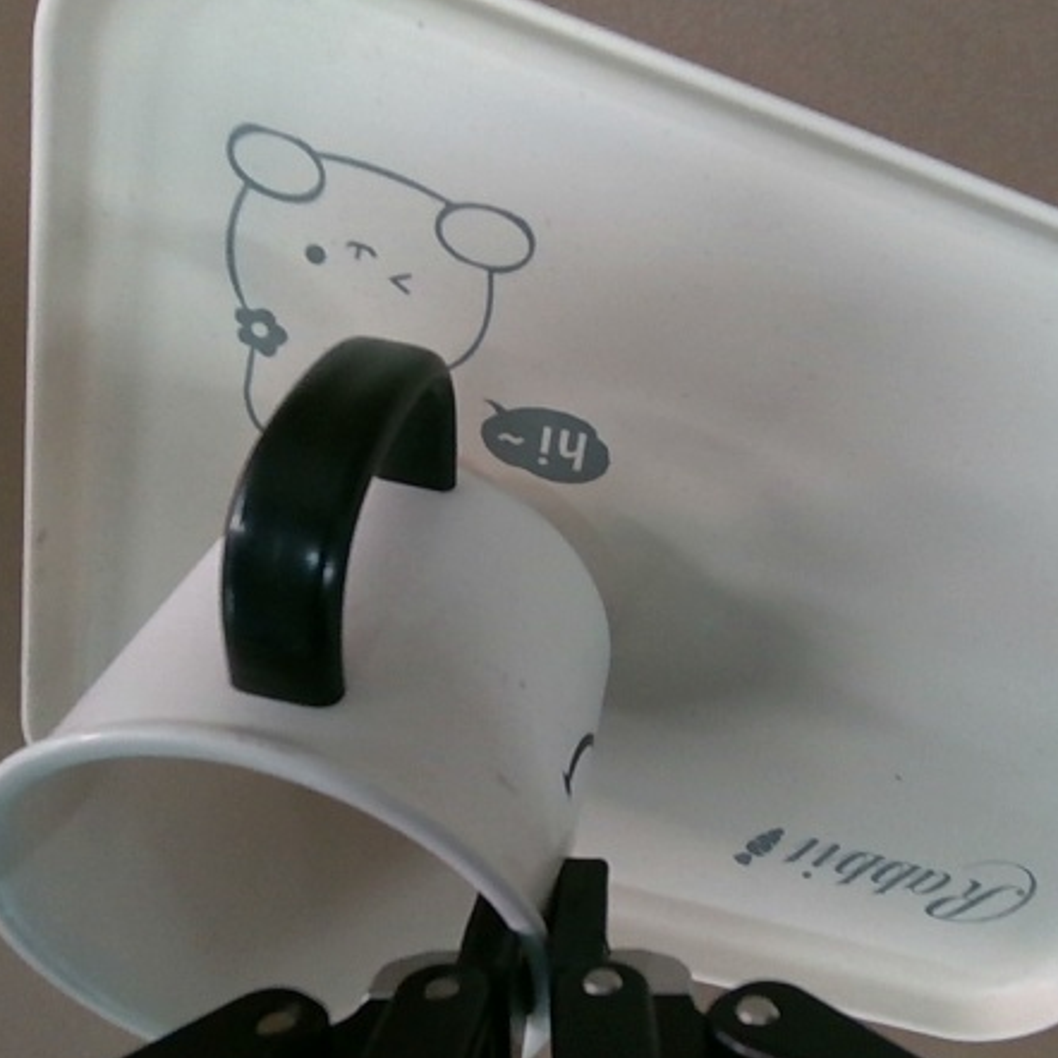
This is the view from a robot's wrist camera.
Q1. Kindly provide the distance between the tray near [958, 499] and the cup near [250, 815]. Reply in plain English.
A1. ~16.6 cm

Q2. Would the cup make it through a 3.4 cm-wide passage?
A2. No.

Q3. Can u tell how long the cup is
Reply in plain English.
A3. around 11.7 cm

